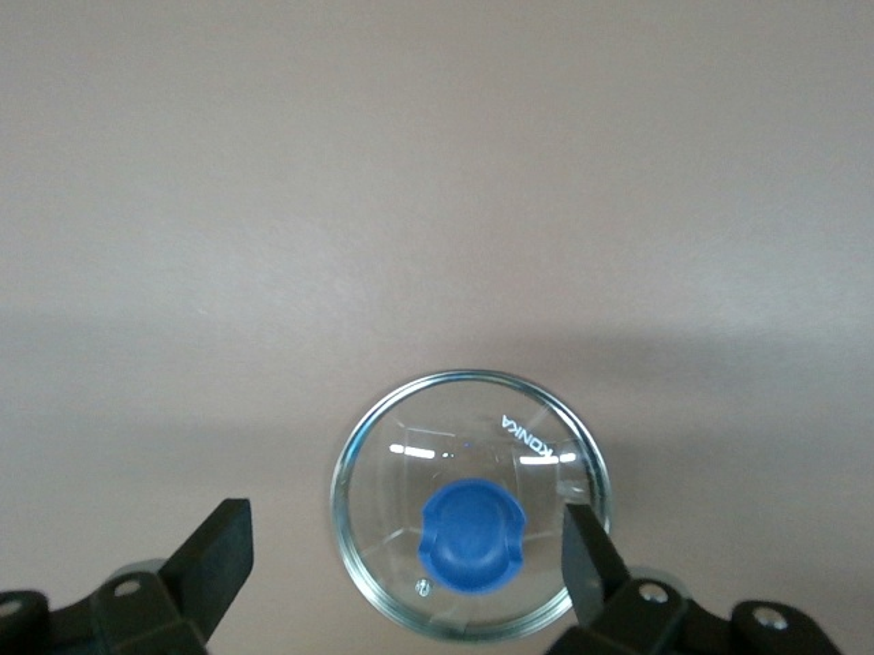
> The lid located at (441, 531) is how far from the camera?
about 282 millimeters
> Sideways move to line up with the lid located at (441, 531), please.
right: 10 millimeters
